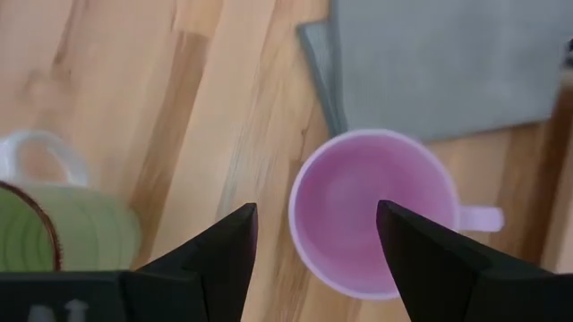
[request] Where is the mug at (70,231) relative to my fingertips, in my own frame?
[reply] 12.1 cm to the left, 2.6 cm down and 2.7 cm forward
